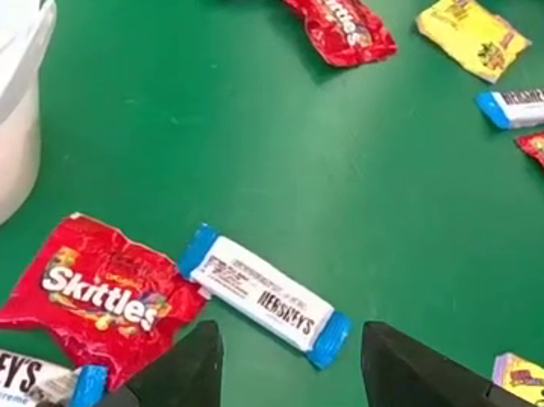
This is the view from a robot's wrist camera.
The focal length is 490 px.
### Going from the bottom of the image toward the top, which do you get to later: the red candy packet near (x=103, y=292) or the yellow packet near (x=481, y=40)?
The yellow packet

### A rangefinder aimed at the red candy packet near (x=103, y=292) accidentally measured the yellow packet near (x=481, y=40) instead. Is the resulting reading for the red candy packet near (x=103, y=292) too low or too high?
Too high

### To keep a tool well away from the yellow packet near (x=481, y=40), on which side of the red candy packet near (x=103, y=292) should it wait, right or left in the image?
Left

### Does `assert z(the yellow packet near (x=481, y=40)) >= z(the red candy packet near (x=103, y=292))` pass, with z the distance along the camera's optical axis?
Yes

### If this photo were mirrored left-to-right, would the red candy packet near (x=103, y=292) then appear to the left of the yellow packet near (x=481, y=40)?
No

